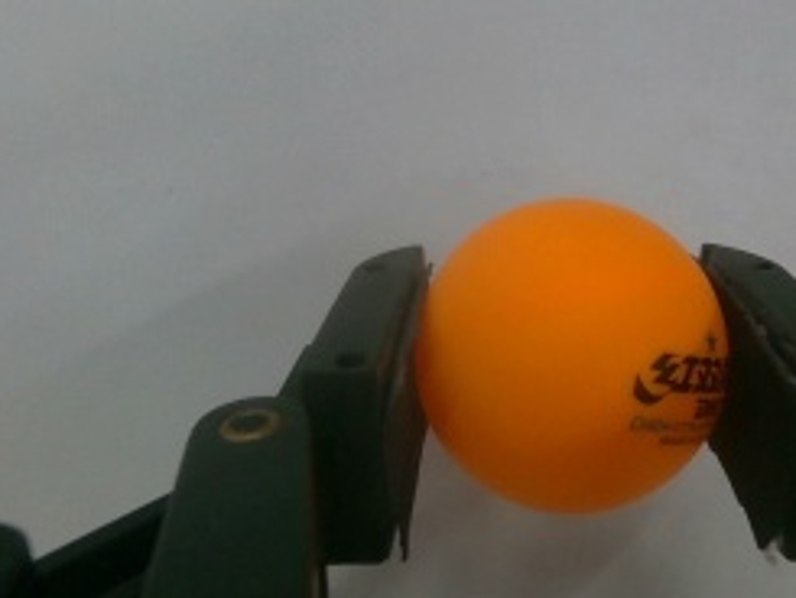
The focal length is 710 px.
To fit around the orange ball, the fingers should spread 3.5 centimetres.
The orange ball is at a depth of 6.7 centimetres.
